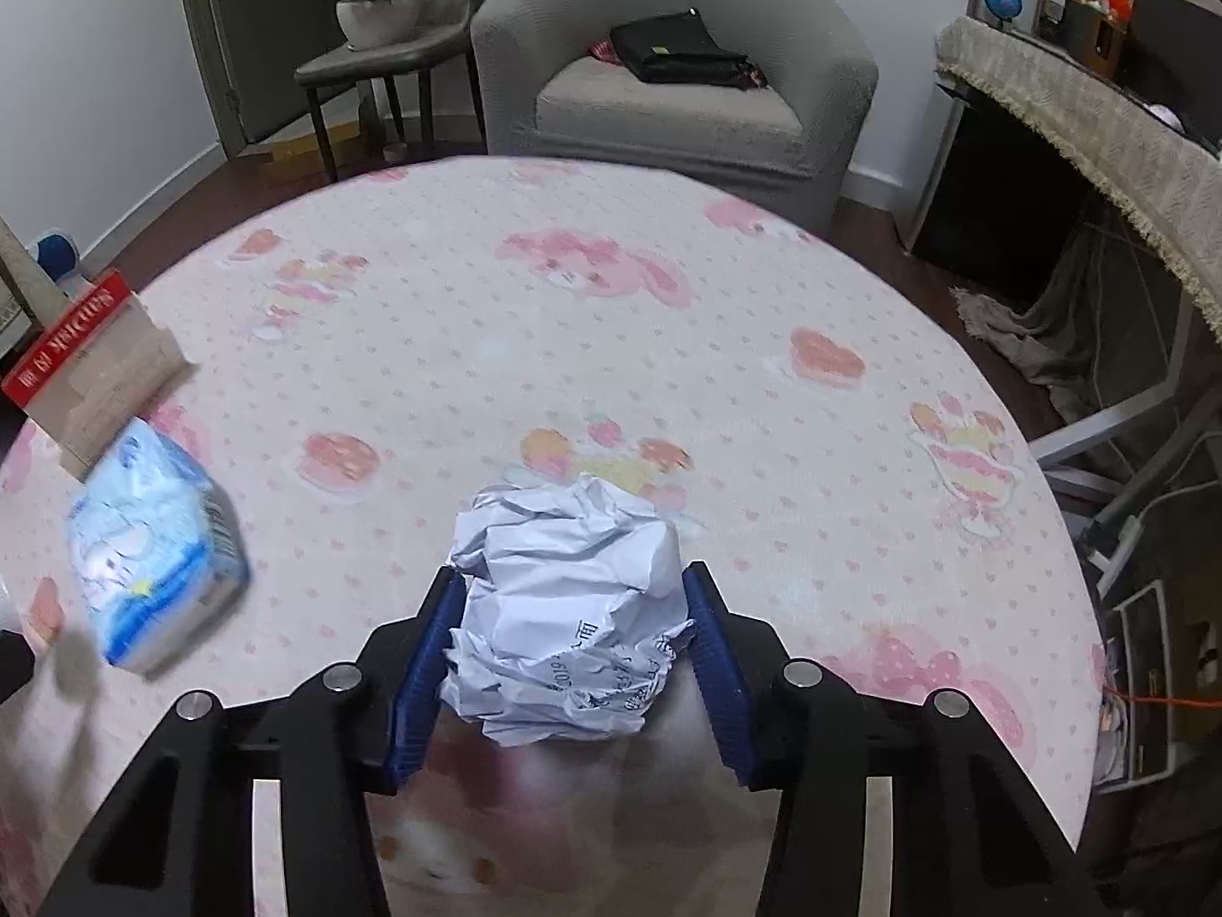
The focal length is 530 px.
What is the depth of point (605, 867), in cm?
8.9
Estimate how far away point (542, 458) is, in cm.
15.5
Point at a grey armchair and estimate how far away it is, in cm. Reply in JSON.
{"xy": [658, 115], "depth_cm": 77.1}
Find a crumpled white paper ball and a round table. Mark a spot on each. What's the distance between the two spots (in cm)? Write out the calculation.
Crumpled white paper ball: pixel (567, 621), depth ≈ 9.0 cm
Round table: pixel (572, 342), depth ≈ 18.3 cm
Gap in the image plane ≈ 6.6 cm
Depth gap = 18.3 - 9.0 = 9.3 cm
Total distance = √(gap in the image plane² + depth gap²) = √(6.6² + 9.3²) = 11.4 cm
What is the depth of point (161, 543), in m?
0.118
